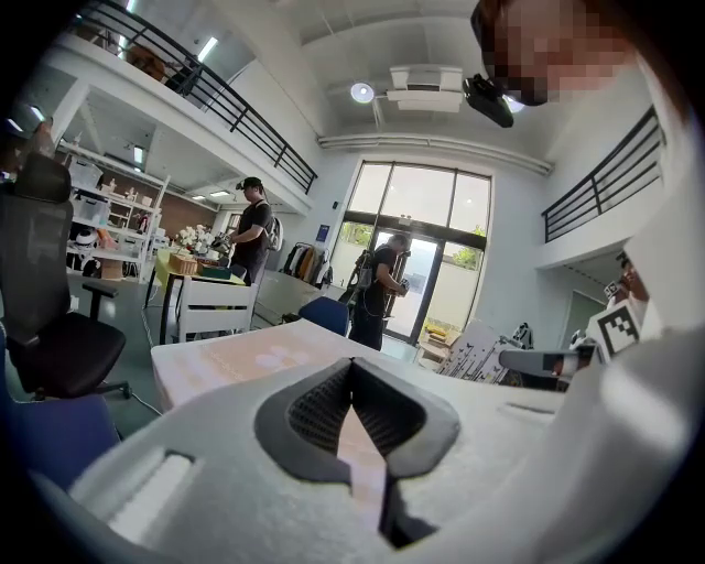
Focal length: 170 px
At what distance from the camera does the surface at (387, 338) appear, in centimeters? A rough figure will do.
355 centimeters.

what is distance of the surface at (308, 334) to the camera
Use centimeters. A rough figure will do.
72 centimeters.

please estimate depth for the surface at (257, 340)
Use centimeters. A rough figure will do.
50 centimeters.

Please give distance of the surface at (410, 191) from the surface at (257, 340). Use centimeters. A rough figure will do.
451 centimeters.

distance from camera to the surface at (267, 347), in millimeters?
488 millimeters.

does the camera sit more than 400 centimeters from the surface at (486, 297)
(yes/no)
No.

